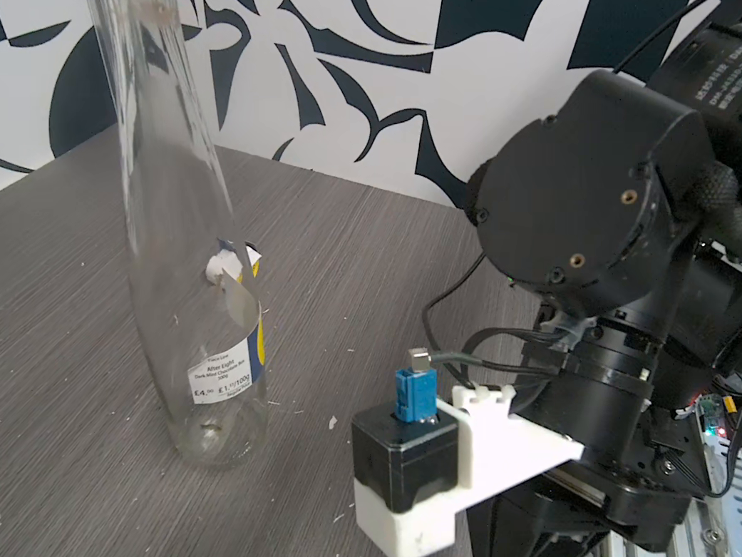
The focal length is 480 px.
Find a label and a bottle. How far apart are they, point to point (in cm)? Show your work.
Label: at (229, 373), depth ≈ 29.9 cm
Bottle: at (190, 263), depth ≈ 25.4 cm
Difference across the image ≈ 5.7 cm
Depth difference = 29.9 − 25.4 = 4.5 cm
Distance = √(difference across the image² + depth difference²) = √(5.7² + 4.5²) = 7.3 cm
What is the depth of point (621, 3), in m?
0.525
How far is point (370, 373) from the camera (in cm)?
44.7
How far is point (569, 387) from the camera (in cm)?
20.2
